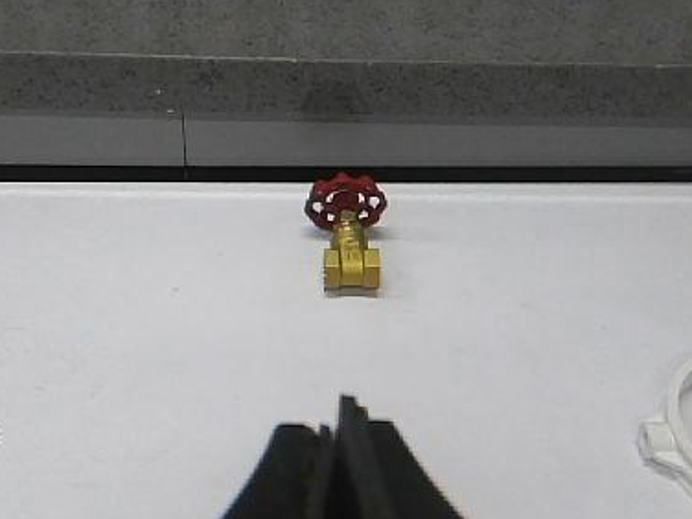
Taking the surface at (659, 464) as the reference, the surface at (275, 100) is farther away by 14 centimetres.
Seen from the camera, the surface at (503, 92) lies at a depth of 60 centimetres.
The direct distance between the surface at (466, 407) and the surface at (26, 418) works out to 23 centimetres.
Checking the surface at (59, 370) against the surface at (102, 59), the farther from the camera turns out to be the surface at (102, 59).
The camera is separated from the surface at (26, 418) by 46 centimetres.
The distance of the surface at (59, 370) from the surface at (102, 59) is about 20 centimetres.
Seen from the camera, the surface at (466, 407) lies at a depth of 48 centimetres.
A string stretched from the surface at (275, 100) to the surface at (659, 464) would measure 32 centimetres.
